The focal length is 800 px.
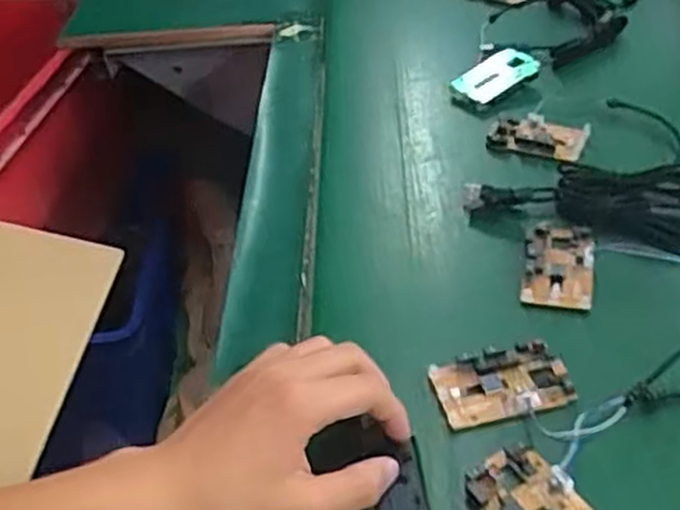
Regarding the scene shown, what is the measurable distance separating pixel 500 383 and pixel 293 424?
0.144 metres

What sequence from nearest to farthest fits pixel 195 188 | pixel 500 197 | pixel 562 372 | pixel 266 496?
pixel 266 496 < pixel 562 372 < pixel 500 197 < pixel 195 188

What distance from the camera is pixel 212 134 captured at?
1369 millimetres

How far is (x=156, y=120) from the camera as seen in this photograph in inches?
52.31

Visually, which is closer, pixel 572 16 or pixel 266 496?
pixel 266 496

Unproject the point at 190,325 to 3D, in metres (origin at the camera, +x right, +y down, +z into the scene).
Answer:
(-0.256, 0.120, 1.363)

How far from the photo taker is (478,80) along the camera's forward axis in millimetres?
753

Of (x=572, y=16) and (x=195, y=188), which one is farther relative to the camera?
(x=195, y=188)

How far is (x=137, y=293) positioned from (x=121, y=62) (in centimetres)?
53.8

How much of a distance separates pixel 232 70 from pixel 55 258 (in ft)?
1.220

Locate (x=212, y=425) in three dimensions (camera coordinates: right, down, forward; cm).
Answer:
(-6.4, 8.5, 39.8)

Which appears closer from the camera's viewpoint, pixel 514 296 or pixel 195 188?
pixel 514 296

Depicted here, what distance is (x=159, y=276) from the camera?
54.24 inches

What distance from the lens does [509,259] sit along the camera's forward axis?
561 millimetres

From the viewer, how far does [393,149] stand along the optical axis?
0.680 m

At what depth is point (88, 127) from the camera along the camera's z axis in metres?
1.285

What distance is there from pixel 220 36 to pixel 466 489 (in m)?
0.645

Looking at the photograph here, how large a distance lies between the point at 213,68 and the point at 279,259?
1.505 ft

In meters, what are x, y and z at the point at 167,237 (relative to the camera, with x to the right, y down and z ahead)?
(-0.298, -0.030, 1.381)

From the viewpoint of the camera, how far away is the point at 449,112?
0.740 meters

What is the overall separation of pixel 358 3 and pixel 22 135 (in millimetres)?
452

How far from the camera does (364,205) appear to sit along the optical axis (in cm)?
63.1

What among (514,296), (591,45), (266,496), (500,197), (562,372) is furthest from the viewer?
(591,45)
